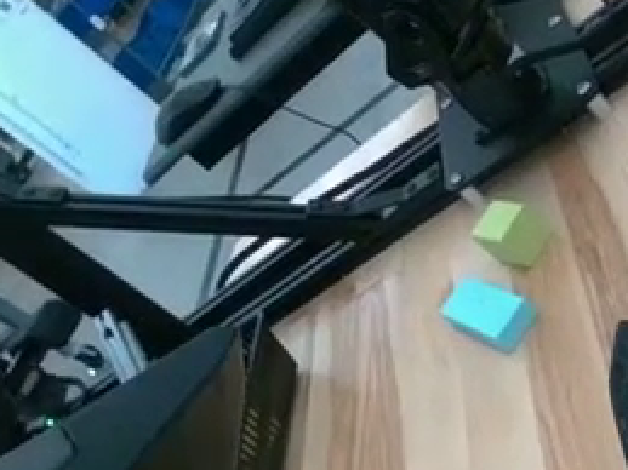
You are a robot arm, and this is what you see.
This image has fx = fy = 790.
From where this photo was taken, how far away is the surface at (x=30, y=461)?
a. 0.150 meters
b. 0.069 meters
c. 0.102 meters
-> b. 0.069 meters
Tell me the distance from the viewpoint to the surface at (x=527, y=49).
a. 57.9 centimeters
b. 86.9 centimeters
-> a. 57.9 centimeters
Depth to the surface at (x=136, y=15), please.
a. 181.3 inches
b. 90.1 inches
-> a. 181.3 inches
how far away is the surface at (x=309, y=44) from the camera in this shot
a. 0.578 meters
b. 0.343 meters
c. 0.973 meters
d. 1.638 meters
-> c. 0.973 meters
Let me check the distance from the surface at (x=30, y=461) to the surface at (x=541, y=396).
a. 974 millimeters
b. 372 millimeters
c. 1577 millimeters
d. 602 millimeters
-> b. 372 millimeters
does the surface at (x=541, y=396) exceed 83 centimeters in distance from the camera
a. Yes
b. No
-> b. No
